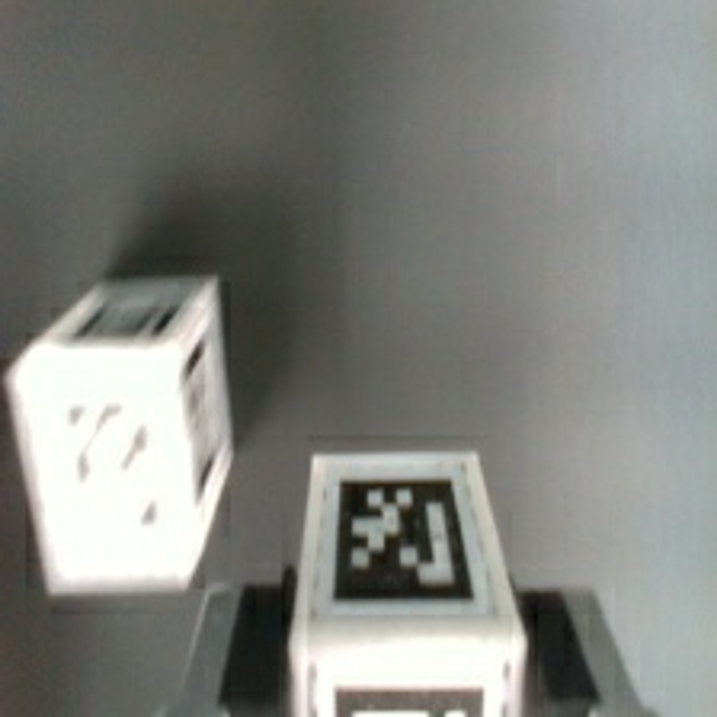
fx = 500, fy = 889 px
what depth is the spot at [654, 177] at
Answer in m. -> around 0.126 meters
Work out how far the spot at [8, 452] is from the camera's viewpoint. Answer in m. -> around 0.141 meters
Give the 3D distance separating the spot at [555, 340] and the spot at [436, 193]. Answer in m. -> around 0.039 meters
